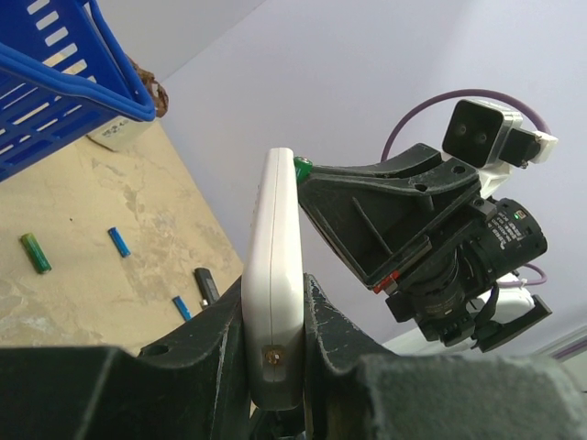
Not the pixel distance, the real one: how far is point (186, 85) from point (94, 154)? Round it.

Around 17 inches

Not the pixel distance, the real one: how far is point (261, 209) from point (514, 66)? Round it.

Around 34 inches

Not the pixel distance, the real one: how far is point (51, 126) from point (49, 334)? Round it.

Around 8 inches

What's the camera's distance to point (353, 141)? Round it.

Around 33 inches

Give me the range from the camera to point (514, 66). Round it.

Around 30 inches

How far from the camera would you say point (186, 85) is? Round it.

Around 36 inches

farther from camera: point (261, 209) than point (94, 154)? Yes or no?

No

